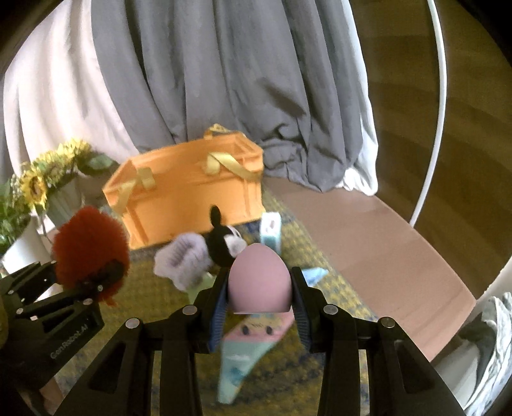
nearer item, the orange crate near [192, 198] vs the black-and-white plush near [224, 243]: The black-and-white plush.
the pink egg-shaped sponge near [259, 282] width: 0.033 m.
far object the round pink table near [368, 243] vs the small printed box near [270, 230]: The round pink table.
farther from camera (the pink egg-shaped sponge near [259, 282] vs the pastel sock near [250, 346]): The pastel sock.
